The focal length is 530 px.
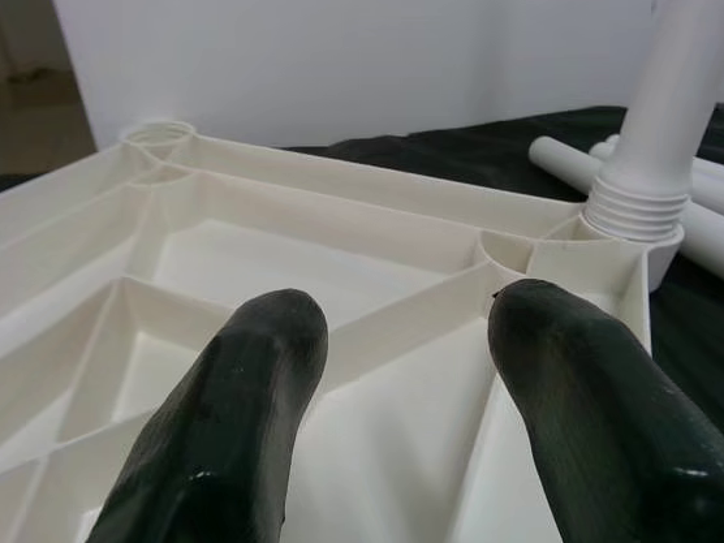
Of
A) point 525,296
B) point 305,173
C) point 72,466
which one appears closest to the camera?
point 525,296

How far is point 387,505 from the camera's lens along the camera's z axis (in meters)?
0.178

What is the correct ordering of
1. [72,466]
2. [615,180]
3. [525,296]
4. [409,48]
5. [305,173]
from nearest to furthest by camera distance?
[525,296], [72,466], [615,180], [305,173], [409,48]

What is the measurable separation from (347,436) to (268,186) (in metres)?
0.165

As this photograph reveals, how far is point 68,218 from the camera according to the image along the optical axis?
0.288 meters

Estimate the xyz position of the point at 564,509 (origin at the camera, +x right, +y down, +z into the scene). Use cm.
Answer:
(2.8, 3.3, 7.3)

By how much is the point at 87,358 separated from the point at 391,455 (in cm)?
12.3

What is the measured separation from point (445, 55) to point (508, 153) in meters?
0.120

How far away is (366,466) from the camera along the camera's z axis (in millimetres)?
190

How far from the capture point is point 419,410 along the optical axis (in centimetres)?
21.0

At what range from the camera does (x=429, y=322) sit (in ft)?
0.787

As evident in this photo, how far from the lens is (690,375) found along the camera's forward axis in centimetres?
23.8

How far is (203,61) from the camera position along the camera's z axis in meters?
0.421

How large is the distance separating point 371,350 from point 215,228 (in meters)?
0.160

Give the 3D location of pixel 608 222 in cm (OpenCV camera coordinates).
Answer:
(11.9, -2.4, 25.4)

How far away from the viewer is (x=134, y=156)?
0.366 metres

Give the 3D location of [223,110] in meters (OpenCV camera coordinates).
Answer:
(-0.115, -0.135, 0.444)

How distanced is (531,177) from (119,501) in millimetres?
402

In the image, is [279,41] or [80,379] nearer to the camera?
[80,379]

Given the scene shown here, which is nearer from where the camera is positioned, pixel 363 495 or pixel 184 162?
pixel 363 495

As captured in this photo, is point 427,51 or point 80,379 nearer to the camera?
point 80,379

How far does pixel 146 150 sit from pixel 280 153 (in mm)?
99

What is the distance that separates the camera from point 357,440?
199mm
